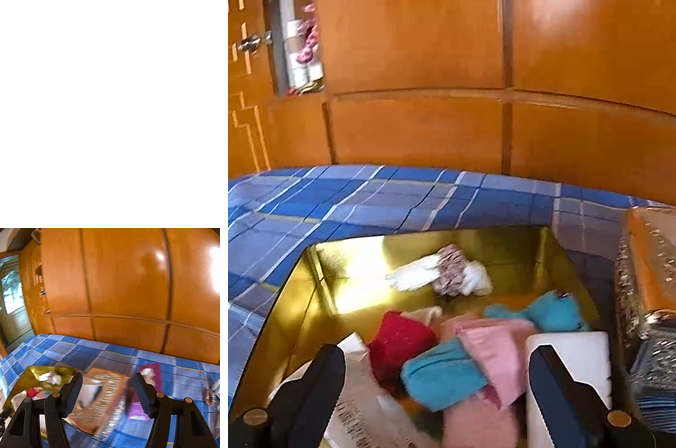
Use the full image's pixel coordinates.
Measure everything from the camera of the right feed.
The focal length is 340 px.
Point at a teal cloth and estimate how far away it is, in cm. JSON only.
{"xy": [444, 379], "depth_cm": 21.3}
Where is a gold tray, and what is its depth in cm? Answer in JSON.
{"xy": [329, 260], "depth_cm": 37.8}
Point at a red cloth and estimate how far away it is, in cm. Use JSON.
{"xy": [397, 343], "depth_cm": 25.8}
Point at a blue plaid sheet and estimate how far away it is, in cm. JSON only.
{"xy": [229, 226], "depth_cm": 52.6}
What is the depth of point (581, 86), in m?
0.475
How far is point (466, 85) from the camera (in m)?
0.543
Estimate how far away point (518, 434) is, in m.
0.198
